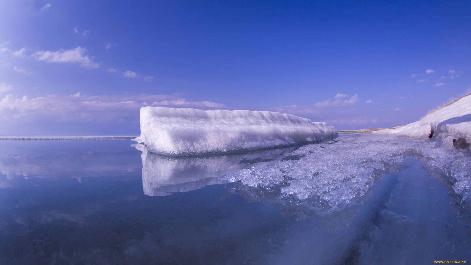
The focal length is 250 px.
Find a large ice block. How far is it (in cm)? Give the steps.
Pixel: (223, 130)
Edges: (141, 130), (336, 130)
Span in pixels = 336 - 141 = 195 px
Physical span ~ 350.0 cm
Depth = focal length * physical span / span in pixels = 250 * 350.0 / 195 = 448.7 cm
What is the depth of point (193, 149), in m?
3.725
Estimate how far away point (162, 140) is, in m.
3.753
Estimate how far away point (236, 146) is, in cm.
407.9
